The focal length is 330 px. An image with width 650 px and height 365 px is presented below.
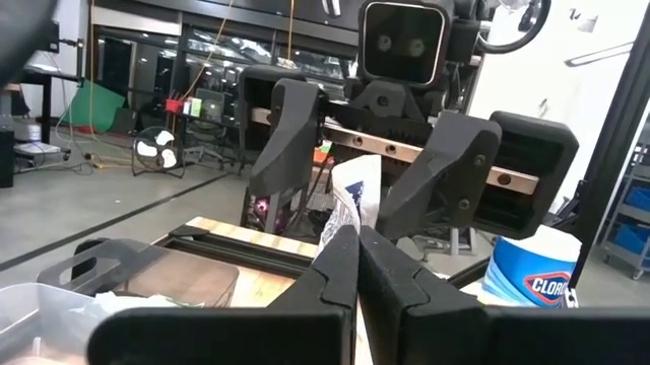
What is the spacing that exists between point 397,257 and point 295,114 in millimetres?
118

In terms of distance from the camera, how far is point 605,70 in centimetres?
344.3

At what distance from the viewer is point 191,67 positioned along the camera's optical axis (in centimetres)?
453.8

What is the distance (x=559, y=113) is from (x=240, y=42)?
4023 mm

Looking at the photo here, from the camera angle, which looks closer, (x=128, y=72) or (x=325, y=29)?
(x=325, y=29)

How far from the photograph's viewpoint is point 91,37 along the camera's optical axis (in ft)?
14.862

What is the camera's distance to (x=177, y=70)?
14.981 feet

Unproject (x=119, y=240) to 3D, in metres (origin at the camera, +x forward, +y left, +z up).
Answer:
(0.479, 0.305, -0.081)

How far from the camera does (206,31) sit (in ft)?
14.578

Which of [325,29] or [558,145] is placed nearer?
[558,145]

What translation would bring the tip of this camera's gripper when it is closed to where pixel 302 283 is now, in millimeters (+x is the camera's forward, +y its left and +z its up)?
(-43, 15, -1)

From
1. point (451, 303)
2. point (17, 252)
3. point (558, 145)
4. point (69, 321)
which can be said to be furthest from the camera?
point (17, 252)

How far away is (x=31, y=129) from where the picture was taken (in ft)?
11.826

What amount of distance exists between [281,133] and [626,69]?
2.078 ft

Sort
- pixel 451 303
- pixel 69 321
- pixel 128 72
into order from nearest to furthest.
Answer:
pixel 451 303 < pixel 69 321 < pixel 128 72

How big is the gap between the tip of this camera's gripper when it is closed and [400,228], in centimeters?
3.2

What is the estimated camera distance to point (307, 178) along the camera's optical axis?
20.3cm

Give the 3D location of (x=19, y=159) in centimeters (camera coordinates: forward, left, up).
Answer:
(333.1, 314.6, 26.4)

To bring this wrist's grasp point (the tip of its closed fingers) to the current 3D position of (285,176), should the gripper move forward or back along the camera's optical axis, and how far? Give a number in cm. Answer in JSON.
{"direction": "forward", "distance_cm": 5.6}

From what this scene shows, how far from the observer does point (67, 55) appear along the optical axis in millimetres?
3599

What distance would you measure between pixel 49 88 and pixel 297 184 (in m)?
4.733

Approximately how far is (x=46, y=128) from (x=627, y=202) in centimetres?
667.3

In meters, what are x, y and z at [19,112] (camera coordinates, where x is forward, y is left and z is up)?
(3.476, 3.281, 0.785)

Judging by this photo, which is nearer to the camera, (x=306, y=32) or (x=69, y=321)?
(x=69, y=321)

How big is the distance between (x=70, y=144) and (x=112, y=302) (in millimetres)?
4905

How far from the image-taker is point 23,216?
7.915 feet

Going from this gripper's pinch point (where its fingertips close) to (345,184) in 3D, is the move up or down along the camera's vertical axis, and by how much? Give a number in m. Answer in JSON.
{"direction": "up", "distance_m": 0.020}
